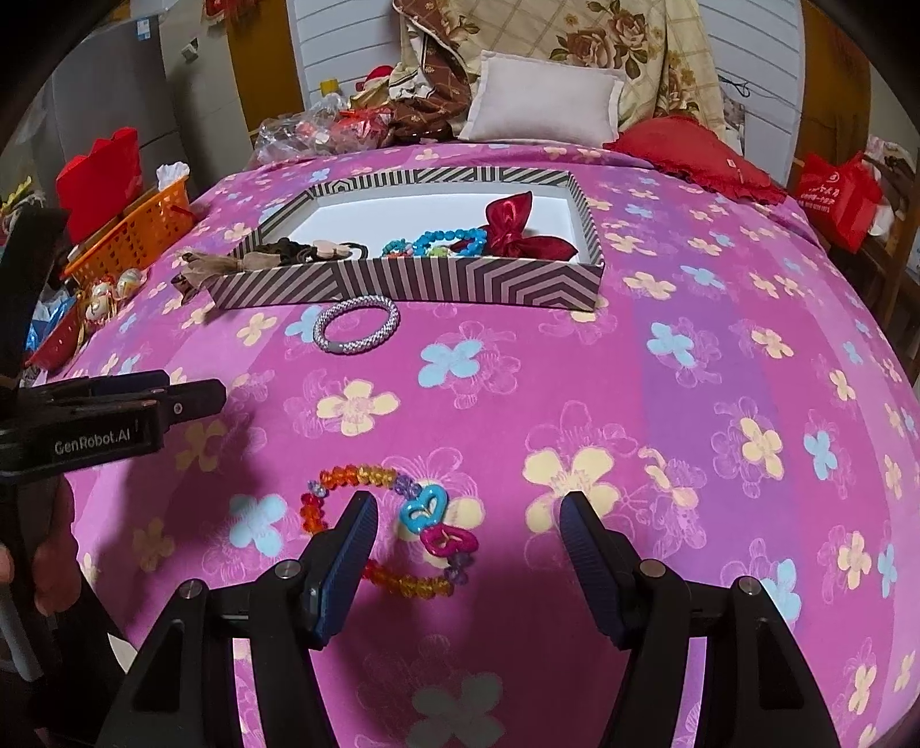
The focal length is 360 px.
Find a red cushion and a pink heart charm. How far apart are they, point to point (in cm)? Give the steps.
Red cushion: at (675, 144), depth ≈ 48.0 cm
Pink heart charm: at (442, 541), depth ≈ 13.8 cm
Difference across the image ≈ 75.0 cm
Depth difference = 48.0 - 13.8 = 34.2 cm
Total distance = sqrt(difference across the image^2 + depth difference^2) = sqrt(75.0^2 + 34.2^2) = 82.4 cm
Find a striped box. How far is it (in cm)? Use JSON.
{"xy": [522, 281], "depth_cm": 21.4}
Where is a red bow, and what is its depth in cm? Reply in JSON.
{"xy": [509, 214], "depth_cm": 26.2}
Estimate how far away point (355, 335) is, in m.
0.23
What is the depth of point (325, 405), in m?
0.19
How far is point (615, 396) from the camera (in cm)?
18.2
